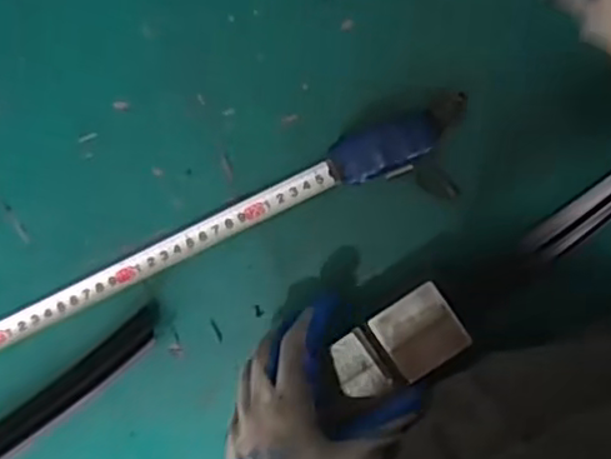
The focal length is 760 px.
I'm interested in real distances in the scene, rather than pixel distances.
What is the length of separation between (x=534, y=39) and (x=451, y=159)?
3.94 inches

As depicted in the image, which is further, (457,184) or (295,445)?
(457,184)

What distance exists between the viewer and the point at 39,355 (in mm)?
601

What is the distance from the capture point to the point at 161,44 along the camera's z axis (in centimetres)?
55.4

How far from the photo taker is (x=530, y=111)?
0.51 metres

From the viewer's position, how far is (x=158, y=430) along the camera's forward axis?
23.09 inches

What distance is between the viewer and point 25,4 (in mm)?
565

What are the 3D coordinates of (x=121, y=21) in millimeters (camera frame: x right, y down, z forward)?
(-114, -138, 556)

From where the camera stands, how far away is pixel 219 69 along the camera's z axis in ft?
1.80

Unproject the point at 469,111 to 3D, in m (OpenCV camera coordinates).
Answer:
(0.116, -0.082, 0.522)

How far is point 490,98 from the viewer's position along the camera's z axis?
0.52 metres

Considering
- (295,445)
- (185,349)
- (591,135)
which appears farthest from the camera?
(185,349)

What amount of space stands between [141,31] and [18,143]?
0.370 ft

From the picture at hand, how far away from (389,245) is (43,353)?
255 mm

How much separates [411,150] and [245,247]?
0.15m

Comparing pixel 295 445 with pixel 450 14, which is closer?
pixel 295 445

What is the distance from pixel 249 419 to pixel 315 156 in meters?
0.19

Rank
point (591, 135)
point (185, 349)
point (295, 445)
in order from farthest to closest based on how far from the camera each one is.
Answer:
point (185, 349)
point (591, 135)
point (295, 445)

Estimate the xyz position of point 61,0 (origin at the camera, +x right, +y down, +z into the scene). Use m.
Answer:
(-0.151, -0.150, 0.561)

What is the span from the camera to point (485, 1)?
50.7cm

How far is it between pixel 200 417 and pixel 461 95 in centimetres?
29.5

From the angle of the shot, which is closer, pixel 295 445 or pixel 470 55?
pixel 295 445

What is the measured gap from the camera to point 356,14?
0.53 metres
